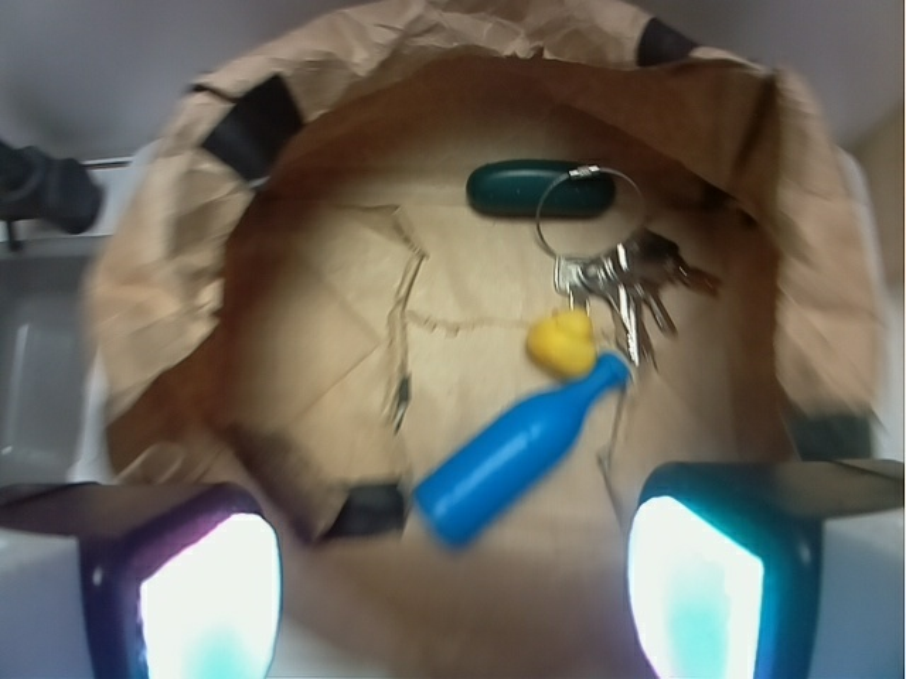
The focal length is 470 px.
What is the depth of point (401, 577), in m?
0.21
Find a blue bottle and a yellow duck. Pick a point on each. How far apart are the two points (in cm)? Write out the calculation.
Blue bottle: pixel (520, 446), depth ≈ 20.4 cm
Yellow duck: pixel (561, 338), depth ≈ 21.0 cm
Gap across the image ≈ 5.1 cm
Depth gap = 21.0 − 20.4 = 0.6 cm
Total distance = √(gap across the image² + depth gap²) = √(5.1² + 0.6²) = 5.1 cm
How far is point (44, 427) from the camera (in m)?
0.34
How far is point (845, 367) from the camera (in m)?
0.12
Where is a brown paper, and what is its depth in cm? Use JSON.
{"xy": [262, 328], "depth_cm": 24.0}
